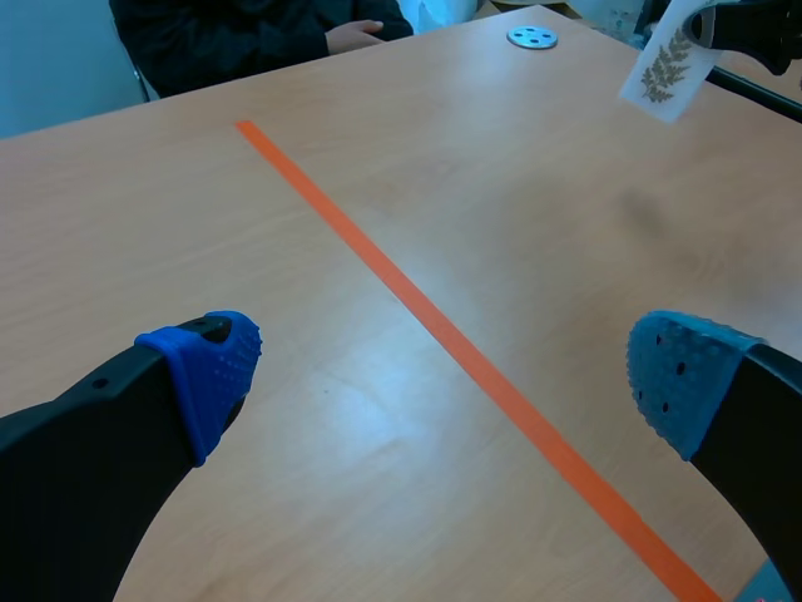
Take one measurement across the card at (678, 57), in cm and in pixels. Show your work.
Real size ≈ 5.5 cm
Edge pixels: (649, 40), (706, 74)
Apparent size = √((706 − 649)² + (74 − 40)²) = 66 px
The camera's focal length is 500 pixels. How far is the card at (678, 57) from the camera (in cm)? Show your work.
Depth = focal length × real size ÷ apparent size = 500 × 5.5 ÷ 66 = 41.7 cm
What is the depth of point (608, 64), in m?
0.690
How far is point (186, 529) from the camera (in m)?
0.279
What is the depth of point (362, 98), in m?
0.594
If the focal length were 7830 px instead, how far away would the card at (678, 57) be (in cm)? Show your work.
Depth = focal length × real size ÷ apparent size = 7830 × 5.5 ÷ 66 = 652.5 cm
